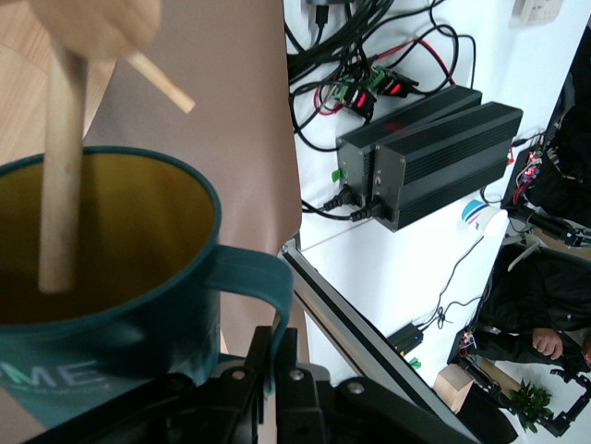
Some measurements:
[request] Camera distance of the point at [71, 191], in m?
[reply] From where the picture was taken, the point at [71, 191] is about 0.113 metres away.
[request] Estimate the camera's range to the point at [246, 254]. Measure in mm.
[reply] The point at [246, 254] lies at roughly 123 millimetres from the camera.
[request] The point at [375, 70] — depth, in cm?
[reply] The point at [375, 70] is at a depth of 47.7 centimetres.
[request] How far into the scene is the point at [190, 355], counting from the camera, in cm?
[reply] The distance between the lens and the point at [190, 355] is 12.3 centimetres.
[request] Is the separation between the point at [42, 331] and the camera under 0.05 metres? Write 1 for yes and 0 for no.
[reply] 0
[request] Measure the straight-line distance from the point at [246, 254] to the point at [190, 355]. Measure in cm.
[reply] The distance from the point at [246, 254] to the point at [190, 355] is 4.0 centimetres.
